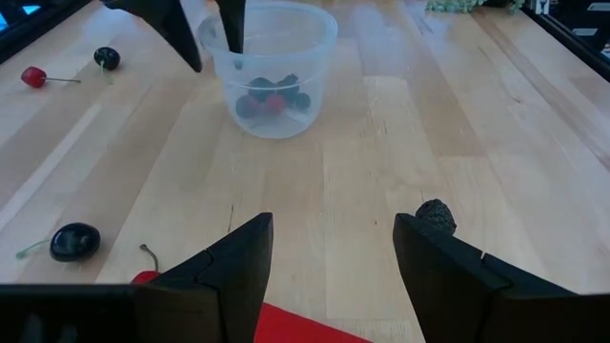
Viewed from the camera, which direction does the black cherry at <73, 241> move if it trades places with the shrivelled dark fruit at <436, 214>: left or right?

right

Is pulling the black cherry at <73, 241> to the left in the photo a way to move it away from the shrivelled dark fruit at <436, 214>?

yes

